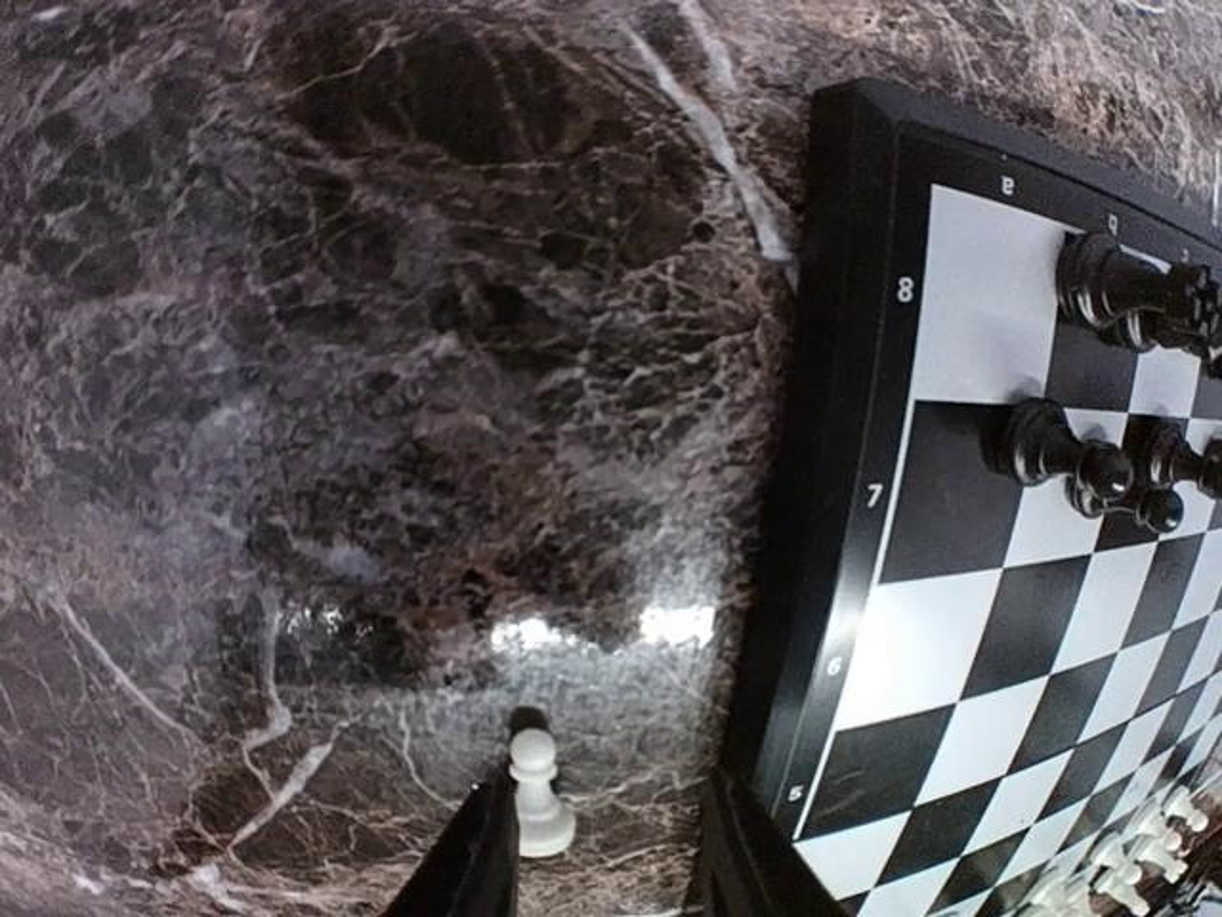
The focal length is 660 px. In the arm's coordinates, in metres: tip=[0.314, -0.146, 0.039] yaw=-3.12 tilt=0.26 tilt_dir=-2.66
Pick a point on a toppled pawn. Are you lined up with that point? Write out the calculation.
Toppled pawn: at (1037, 449)
Where the gripper would land: (576, 710)
Error right in the image: about 0.074 m
Error up in the image: about 0.052 m
Image right, in the arm's axes = (cos(yaw), sin(yaw)) = (cos(-3.12), sin(-3.12)) = (-1.000, -0.022)
Image up, in the arm's axes = (-sin(yaw), cos(yaw)) = (0.022, -1.000)
Move = error right * image right + error up * image up = 0.074 * (-1.000, -0.022) + 0.052 * (0.022, -1.000) = (-0.073, -0.054) m
Target = tip + move = (0.314, -0.146) + (-0.073, -0.054) = (0.241, -0.200) m
Length of the move = sqrt((-0.073)^2 + (-0.054)^2) = 0.091 m
Lined up (within 0.02 m)? 0.091 >= 0.02, so no
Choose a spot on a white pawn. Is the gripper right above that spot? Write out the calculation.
White pawn: at (545, 820)
Where the gripper would land: (576, 710)
Error right in the image: about -0.009 m
Error up in the image: about -0.026 m
Image right, in the arm's axes = (cos(yaw), sin(yaw)) = (cos(-3.12), sin(-3.12)) = (-1.000, -0.022)
Image up, in the arm's axes = (-sin(yaw), cos(yaw)) = (0.022, -1.000)
Move = error right * image right + error up * image up = -0.009 * (-1.000, -0.022) + (-0.026) * (0.022, -1.000) = (0.008, 0.026) m
Target = tip + move = (0.314, -0.146) + (0.008, 0.026) = (0.322, -0.120) m
Length of the move = sqrt(0.008^2 + 0.026^2) = 0.027 m
Lined up (within 0.02 m)? 0.027 >= 0.02, so no
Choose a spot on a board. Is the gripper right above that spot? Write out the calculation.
Board: at (978, 677)
Where the gripper would land: (576, 710)
Error right in the image: about 0.082 m
Error up in the image: about -0.001 m
Image right, in the arm's axes = (cos(yaw), sin(yaw)) = (cos(-3.12), sin(-3.12)) = (-1.000, -0.022)
Image up, in the arm's axes = (-sin(yaw), cos(yaw)) = (0.022, -1.000)
Move = error right * image right + error up * image up = 0.082 * (-1.000, -0.022) + (-0.001) * (0.022, -1.000) = (-0.082, -0.001) m
Target = tip + move = (0.314, -0.146) + (-0.082, -0.001) = (0.232, -0.147) m
Length of the move = sqrt((-0.082)^2 + (-0.001)^2) = 0.082 m
Lined up (within 0.02 m)? 0.082 >= 0.02, so no
